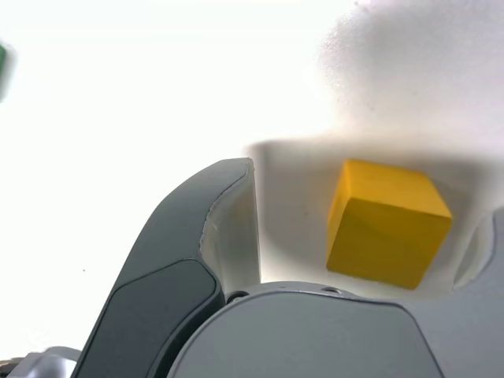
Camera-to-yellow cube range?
11.4 centimetres.
